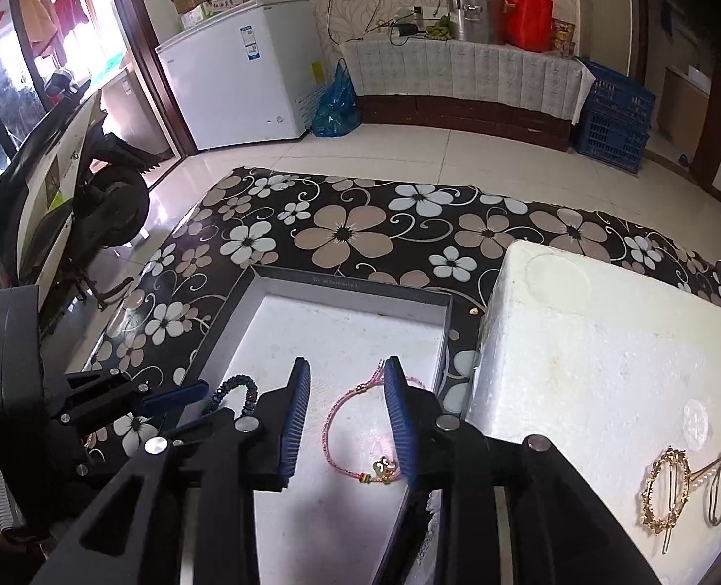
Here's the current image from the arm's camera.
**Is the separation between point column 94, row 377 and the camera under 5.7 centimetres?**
No

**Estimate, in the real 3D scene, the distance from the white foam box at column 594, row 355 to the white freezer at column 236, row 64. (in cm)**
169.1

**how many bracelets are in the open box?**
two

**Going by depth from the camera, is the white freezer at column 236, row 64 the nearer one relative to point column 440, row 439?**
No

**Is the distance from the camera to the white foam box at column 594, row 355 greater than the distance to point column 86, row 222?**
No

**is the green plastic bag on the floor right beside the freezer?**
There's a plastic bag on the floor beside the freezer, but it's blue, not green.

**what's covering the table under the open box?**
black floral tablecloth

